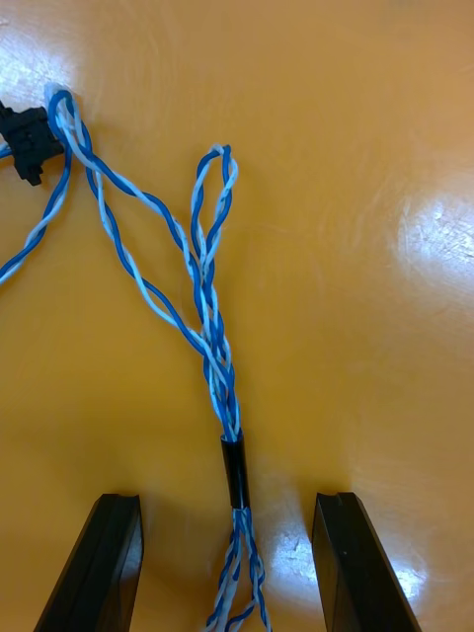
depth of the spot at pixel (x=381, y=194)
The camera sees the spot at pixel (x=381, y=194) at a depth of 8.3 centimeters.
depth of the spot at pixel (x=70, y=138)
The camera sees the spot at pixel (x=70, y=138) at a depth of 7.4 centimeters.
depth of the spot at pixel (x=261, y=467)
The camera sees the spot at pixel (x=261, y=467) at a depth of 9.8 centimeters.
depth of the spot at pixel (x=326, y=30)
The camera sees the spot at pixel (x=326, y=30) at a depth of 7.5 centimeters.
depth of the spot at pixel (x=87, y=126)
The camera sees the spot at pixel (x=87, y=126) at a depth of 7.8 centimeters.
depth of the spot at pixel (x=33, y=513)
The camera sees the spot at pixel (x=33, y=513) at a depth of 10.1 centimeters.
